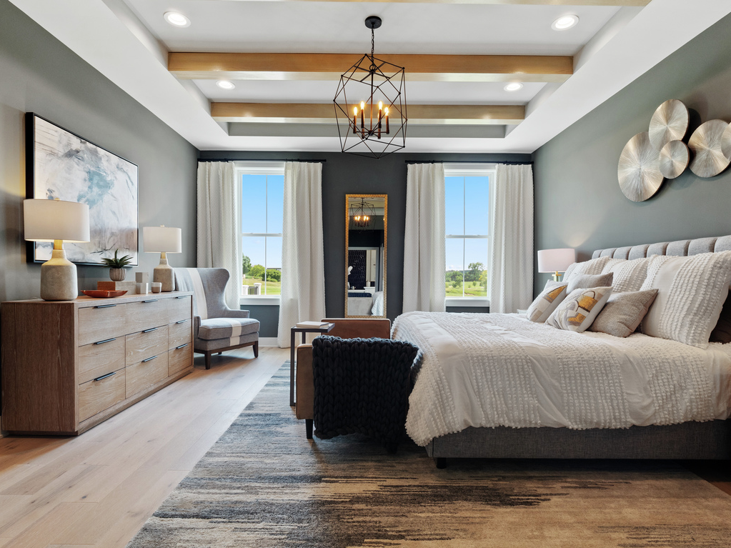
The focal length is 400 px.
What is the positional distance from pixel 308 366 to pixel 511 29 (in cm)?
289

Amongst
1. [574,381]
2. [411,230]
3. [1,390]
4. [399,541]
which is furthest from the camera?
[411,230]

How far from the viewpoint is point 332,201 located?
5399 mm

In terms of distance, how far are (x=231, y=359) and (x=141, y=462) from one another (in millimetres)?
2540

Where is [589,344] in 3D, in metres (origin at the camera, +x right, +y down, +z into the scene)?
(1.13, 0.35, 2.02)

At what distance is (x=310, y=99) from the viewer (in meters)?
4.33

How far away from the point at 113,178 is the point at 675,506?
426 centimetres

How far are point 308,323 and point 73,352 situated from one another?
1532mm

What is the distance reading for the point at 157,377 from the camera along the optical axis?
3.31 m

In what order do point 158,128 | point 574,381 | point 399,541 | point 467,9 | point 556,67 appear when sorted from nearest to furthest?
point 399,541
point 574,381
point 467,9
point 556,67
point 158,128

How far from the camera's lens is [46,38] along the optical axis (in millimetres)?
2682

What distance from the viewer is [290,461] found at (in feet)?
6.82

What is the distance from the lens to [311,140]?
194 inches

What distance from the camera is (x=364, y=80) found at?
143 inches

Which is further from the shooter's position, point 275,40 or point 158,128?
point 158,128

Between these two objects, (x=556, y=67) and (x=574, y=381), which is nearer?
(x=574, y=381)

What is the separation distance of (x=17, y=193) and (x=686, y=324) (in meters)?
3.97

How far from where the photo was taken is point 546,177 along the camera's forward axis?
5.02m

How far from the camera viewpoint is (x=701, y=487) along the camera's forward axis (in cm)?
186

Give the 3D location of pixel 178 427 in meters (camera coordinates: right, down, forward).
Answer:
(-1.20, 0.98, 2.54)

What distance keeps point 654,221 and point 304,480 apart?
3138 mm

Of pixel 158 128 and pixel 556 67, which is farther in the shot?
pixel 158 128

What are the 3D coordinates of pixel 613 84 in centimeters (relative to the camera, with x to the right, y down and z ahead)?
(214, -164, 346)
